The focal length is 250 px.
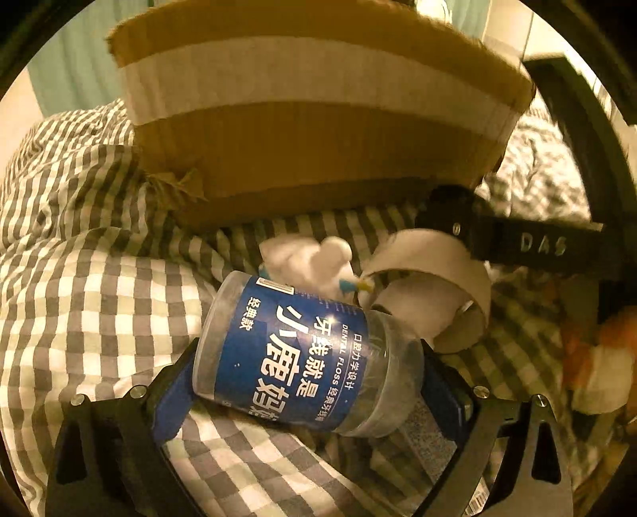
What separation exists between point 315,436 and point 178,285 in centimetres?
11.0

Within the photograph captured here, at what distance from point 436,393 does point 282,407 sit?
0.196 feet

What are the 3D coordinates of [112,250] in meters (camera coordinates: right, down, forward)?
(-0.115, -0.013, 0.110)

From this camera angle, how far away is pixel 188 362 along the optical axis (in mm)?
86

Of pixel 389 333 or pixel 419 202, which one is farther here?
pixel 419 202

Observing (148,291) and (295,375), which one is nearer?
(295,375)

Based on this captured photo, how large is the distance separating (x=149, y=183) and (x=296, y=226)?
0.13 meters

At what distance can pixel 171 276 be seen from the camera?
12.6 cm

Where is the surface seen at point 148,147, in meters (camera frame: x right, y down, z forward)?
(-0.086, -0.067, 0.098)

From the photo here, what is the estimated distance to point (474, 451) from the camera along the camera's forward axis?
4.2 cm

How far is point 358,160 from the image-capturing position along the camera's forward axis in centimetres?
15.2

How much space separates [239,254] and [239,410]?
0.353 feet

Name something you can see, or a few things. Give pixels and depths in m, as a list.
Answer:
- flat tube (422,434): 0.092 m
- blue dental-floss label (303,350): 0.084 m
- white crumpled wad (307,259): 0.142 m

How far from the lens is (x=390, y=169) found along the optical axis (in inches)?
6.57

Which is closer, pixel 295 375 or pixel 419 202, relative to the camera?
pixel 295 375

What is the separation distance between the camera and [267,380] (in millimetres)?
81

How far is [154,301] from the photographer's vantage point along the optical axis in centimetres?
10.8

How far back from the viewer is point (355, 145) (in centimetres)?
13.9
